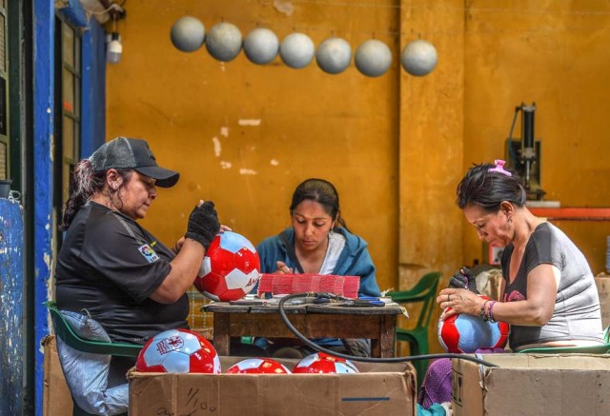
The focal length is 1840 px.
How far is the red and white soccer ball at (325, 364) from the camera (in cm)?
603.9
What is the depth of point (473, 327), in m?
7.309
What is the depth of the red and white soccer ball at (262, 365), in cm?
593.4
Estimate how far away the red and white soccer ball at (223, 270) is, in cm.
698.8
